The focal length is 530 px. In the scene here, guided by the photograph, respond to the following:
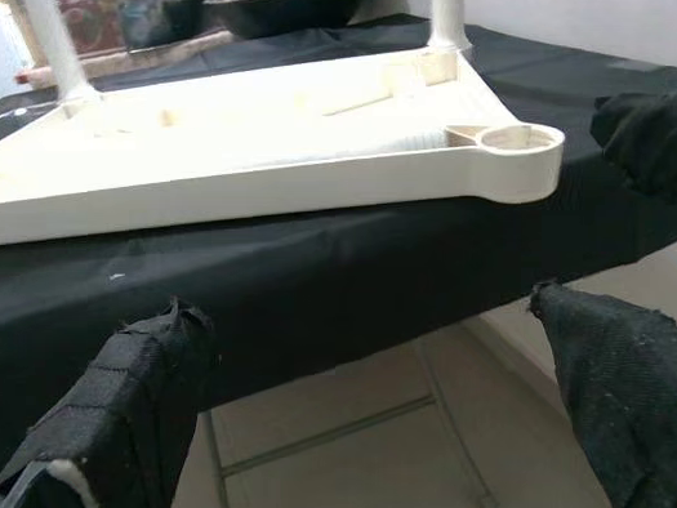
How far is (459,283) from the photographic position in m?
0.341

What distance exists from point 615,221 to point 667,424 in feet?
1.120

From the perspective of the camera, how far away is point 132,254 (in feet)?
1.128

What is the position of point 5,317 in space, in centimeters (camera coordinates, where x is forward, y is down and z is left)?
(29.7, 3.7, 19.0)

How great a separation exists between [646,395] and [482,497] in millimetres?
880

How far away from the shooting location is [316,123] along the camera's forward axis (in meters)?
0.506

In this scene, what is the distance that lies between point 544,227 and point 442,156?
88 mm

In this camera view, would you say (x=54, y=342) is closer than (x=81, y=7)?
Yes

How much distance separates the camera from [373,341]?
0.339 m

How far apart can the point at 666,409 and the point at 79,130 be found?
65.7 centimetres

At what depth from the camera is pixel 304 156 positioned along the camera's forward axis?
1.157 feet

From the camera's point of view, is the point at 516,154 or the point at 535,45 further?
the point at 535,45

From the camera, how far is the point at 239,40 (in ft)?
3.695

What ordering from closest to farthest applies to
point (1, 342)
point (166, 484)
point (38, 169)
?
point (166, 484) < point (1, 342) < point (38, 169)

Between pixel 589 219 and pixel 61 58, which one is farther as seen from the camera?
pixel 61 58

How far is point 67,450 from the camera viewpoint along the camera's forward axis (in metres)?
0.060

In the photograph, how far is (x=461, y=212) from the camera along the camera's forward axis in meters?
0.332

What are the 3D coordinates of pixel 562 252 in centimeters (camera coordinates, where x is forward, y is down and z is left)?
(35.8, -0.1, -15.3)

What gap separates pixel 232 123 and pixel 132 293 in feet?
0.877

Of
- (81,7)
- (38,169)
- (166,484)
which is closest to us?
(166,484)

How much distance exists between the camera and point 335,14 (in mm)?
1022

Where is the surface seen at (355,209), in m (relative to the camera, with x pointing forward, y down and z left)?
(0.346, -0.029, -0.011)

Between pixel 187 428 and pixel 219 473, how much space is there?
88.5 centimetres
